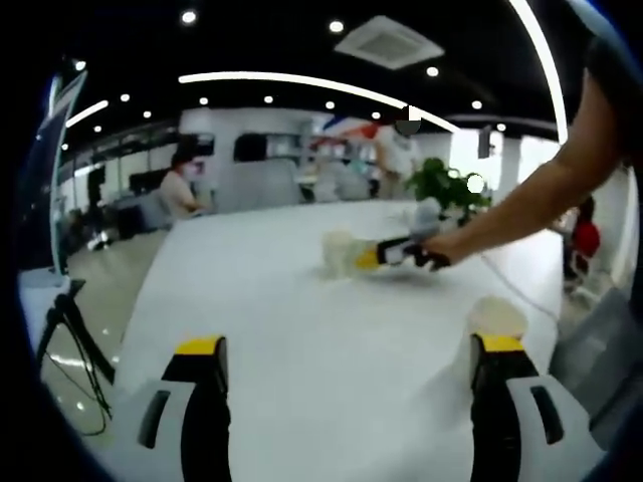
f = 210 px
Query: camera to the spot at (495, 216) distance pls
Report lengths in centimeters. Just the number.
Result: 32.8
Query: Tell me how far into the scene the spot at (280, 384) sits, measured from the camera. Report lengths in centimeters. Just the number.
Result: 20.6
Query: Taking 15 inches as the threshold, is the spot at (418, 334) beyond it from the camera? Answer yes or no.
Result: No
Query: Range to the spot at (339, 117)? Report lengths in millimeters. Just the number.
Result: 5084
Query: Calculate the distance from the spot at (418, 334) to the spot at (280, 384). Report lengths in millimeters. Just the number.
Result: 210
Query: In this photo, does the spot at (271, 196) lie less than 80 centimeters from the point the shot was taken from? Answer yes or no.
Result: No
